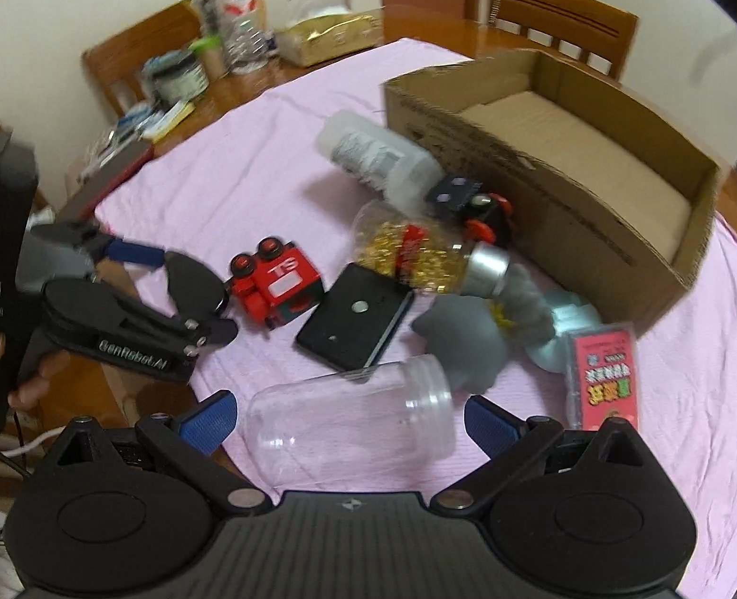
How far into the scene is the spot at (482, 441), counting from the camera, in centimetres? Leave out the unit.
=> 11.2
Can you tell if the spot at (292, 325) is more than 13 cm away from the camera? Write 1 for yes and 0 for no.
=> 1
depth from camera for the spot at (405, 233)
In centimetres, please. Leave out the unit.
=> 19.8
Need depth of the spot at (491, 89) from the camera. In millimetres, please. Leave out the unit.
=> 309
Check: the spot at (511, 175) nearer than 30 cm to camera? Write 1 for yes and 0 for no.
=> 1
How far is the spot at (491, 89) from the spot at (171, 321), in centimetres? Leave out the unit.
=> 36.0
